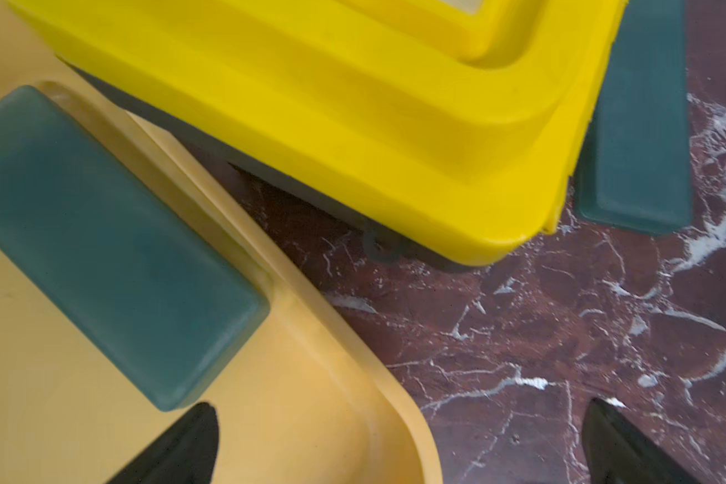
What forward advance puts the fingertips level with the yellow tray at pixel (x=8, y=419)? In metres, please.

0.069

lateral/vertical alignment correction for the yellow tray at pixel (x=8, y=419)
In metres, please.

left by 0.212; down by 0.102

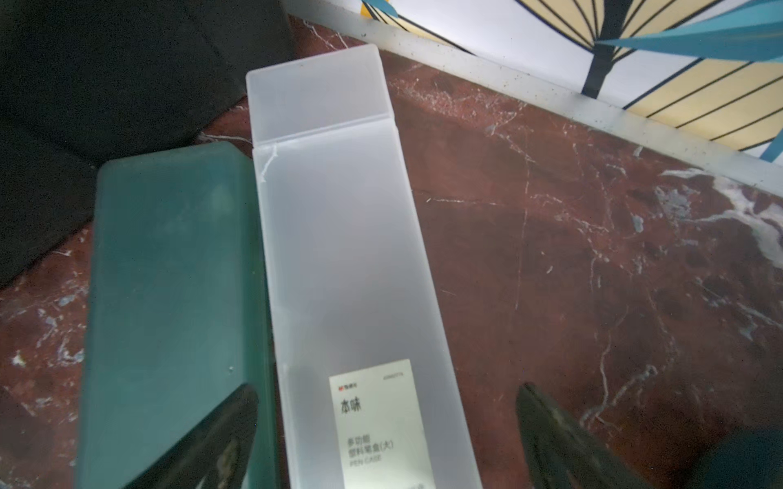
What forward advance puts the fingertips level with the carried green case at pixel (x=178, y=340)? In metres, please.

0.022

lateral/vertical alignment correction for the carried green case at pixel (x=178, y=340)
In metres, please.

left by 0.087; up by 0.002

